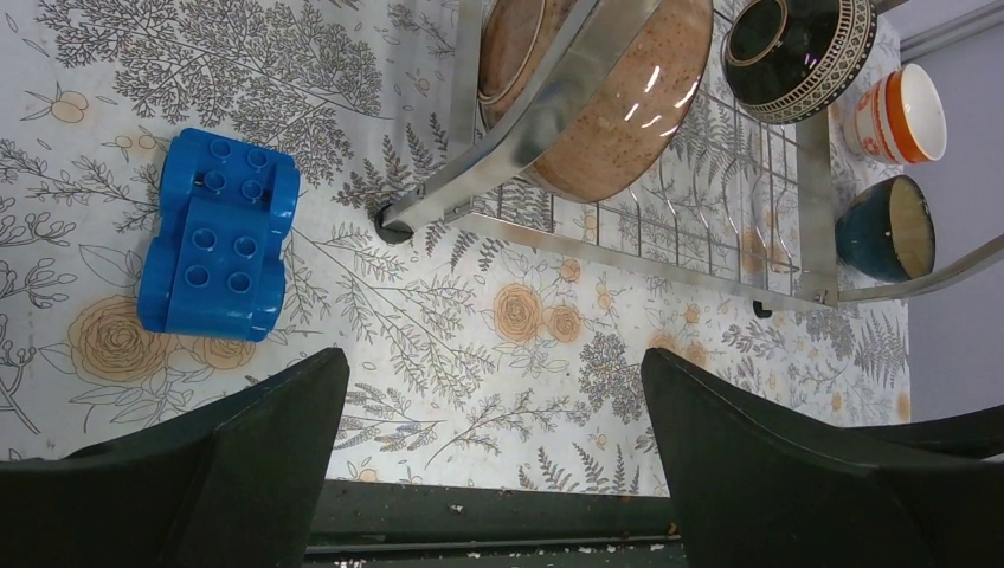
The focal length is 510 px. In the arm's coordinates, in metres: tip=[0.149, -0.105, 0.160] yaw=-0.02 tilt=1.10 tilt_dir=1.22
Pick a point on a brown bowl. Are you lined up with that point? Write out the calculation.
Brown bowl: at (611, 144)
Where the gripper would land if lowered straight down: (347, 352)
Gap right in the image ≈ 0.074 m
Gap up in the image ≈ 0.092 m
Image right, in the arm's axes = (cos(yaw), sin(yaw)) = (cos(-0.02), sin(-0.02)) = (1.000, -0.020)
Image up, in the arm's axes = (-sin(yaw), cos(yaw)) = (0.020, 1.000)
Move = gap right · image right + gap up · image up = 0.074 · (1.000, -0.020) + 0.092 · (0.020, 1.000) = (0.076, 0.091) m
New position = tip + move = (0.149, -0.105) + (0.076, 0.091) = (0.225, -0.014) m
Distance to move = √(0.076² + 0.091²) = 0.119 m
Lined up (within 0.02 m)? 0.119 ≥ 0.02, so no
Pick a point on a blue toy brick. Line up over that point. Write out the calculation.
Blue toy brick: at (214, 277)
Where the gripper would land if lowered straight down: (347, 352)
Gap right in the image ≈ -0.069 m
Gap up in the image ≈ 0.032 m
Image right, in the arm's axes = (cos(yaw), sin(yaw)) = (cos(-0.02), sin(-0.02)) = (1.000, -0.020)
Image up, in the arm's axes = (-sin(yaw), cos(yaw)) = (0.020, 1.000)
Move = gap right · image right + gap up · image up = -0.069 · (1.000, -0.020) + 0.032 · (0.020, 1.000) = (-0.068, 0.033) m
New position = tip + move = (0.149, -0.105) + (-0.068, 0.033) = (0.081, -0.072) m
Distance to move = √((-0.068)² + 0.033²) = 0.076 m
Already lined up (within 0.02 m)? 0.076 ≥ 0.02, so no
